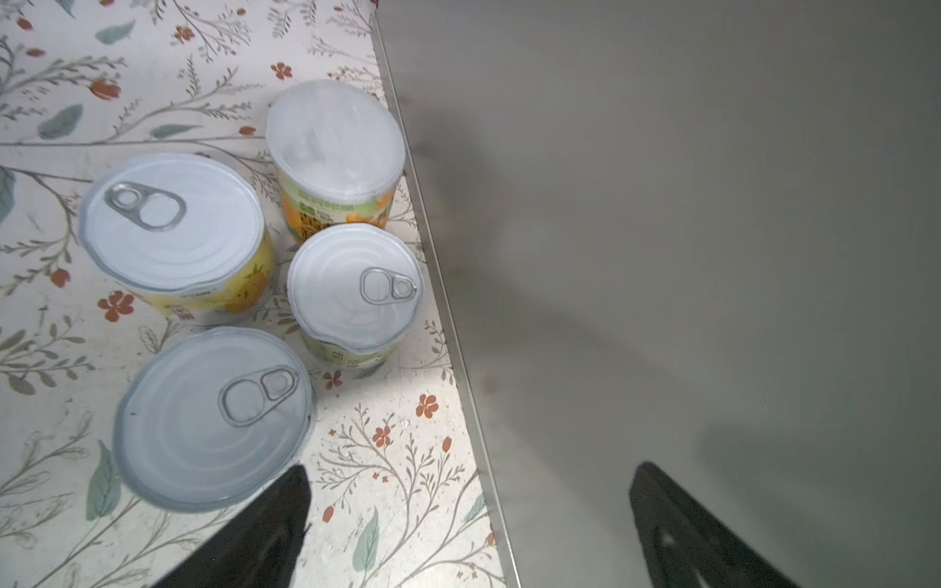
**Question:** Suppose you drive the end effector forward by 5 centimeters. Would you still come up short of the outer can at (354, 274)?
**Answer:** Yes.

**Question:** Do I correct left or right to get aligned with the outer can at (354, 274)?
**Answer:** left

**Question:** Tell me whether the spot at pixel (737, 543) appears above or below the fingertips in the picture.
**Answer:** Below.

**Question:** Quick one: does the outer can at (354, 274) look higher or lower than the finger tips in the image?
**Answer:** Higher.

